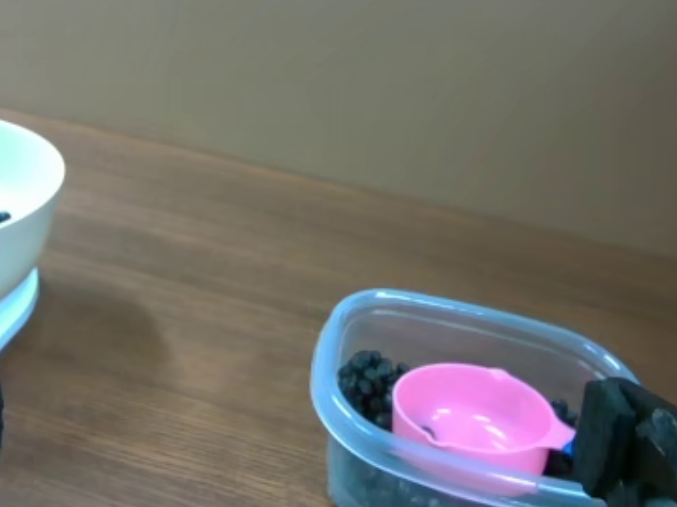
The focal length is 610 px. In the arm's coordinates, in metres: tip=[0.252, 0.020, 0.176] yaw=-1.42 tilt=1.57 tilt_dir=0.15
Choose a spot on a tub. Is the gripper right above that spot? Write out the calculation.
Tub: pixel (404, 487)
Where the gripper would land: below the image
Gap right in the image ≈ 0.069 m
Gap up in the image ≈ 0.106 m
Image right, in the arm's axes = (cos(yaw), sin(yaw)) = (cos(-1.42), sin(-1.42)) = (0.150, -0.989)
Image up, in the arm's axes = (-sin(yaw), cos(yaw)) = (0.989, 0.150)
Move = gap right × image right + gap up × image up = 0.069 × (0.150, -0.989) + 0.106 × (0.989, 0.150) = (0.115, -0.052) m
Goal = tip + move = (0.252, 0.020) + (0.115, -0.052) = (0.367, -0.032) m
Distance to move = √(0.115² + (-0.052)²) = 0.126 m
Lined up (within 0.02 m)? 0.126 ≥ 0.02, so no
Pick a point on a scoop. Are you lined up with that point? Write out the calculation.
Scoop: pixel (476, 413)
Where the gripper would land: below the image
Gap right in the image ≈ 0.116 m
Gap up in the image ≈ 0.160 m
Image right, in the arm's axes = (cos(yaw), sin(yaw)) = (cos(-1.42), sin(-1.42)) = (0.150, -0.989)
Image up, in the arm's axes = (-sin(yaw), cos(yaw)) = (0.989, 0.150)
Move = gap right × image right + gap up × image up = 0.116 × (0.150, -0.989) + 0.160 × (0.989, 0.150) = (0.176, -0.091) m
Goal = tip + move = (0.252, 0.020) + (0.176, -0.091) = (0.428, -0.071) m
Distance to move = √(0.176² + (-0.091)²) = 0.198 m
Lined up (within 0.02 m)? 0.198 ≥ 0.02, so no
